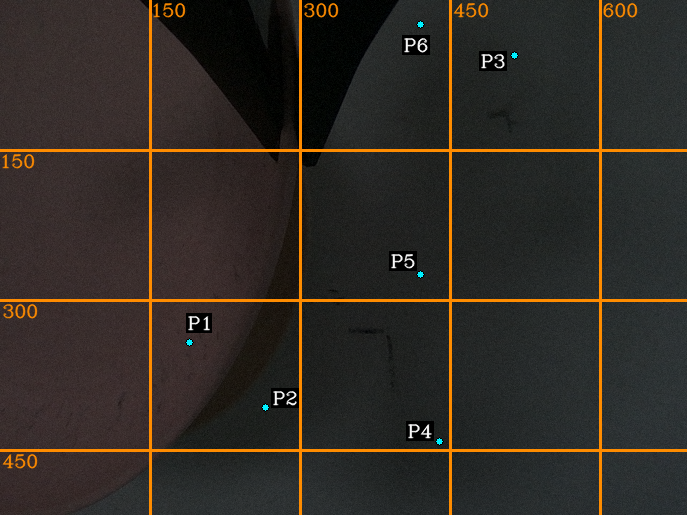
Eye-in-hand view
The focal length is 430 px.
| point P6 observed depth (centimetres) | 17 |
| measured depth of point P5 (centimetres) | 19 |
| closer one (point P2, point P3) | point P3 |
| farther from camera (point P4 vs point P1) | point P4 |
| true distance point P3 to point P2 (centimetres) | 19 |
